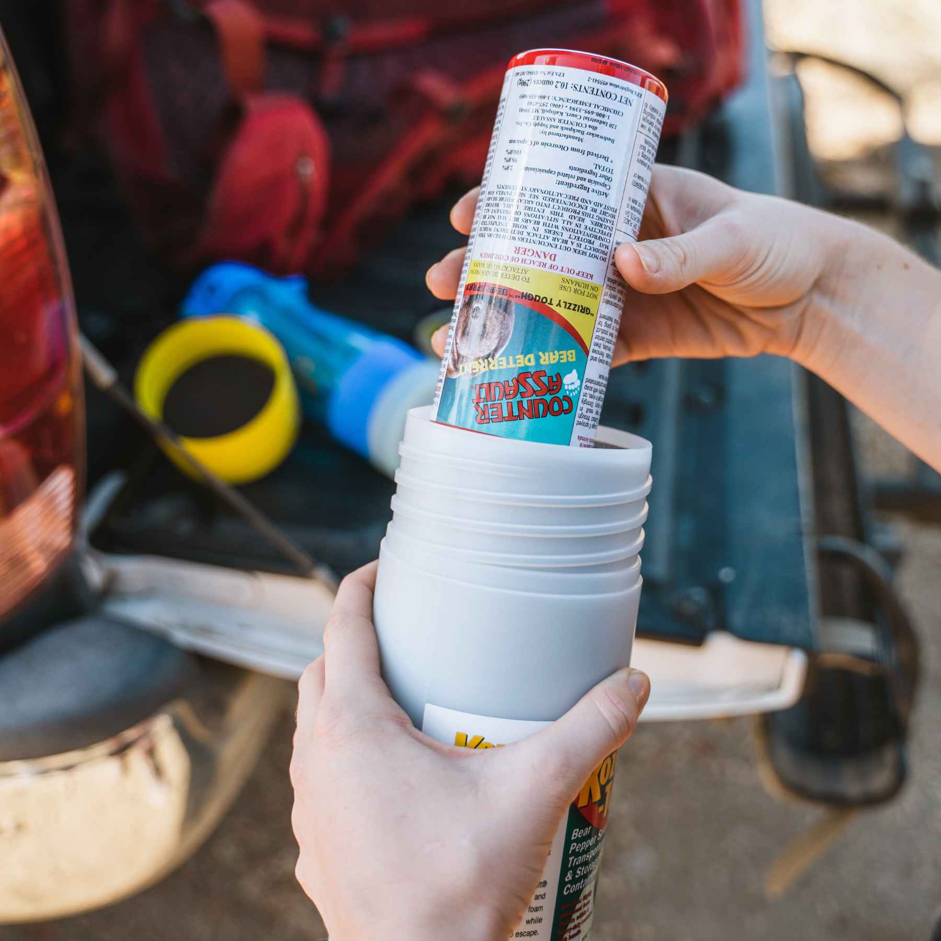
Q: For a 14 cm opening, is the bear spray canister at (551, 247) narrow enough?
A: Yes.
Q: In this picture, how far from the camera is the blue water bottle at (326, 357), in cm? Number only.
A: 90.0
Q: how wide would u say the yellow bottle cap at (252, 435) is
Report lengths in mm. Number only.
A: 111
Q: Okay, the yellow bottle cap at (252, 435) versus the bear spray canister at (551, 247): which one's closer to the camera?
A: bear spray canister
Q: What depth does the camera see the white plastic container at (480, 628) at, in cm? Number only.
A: 49.5
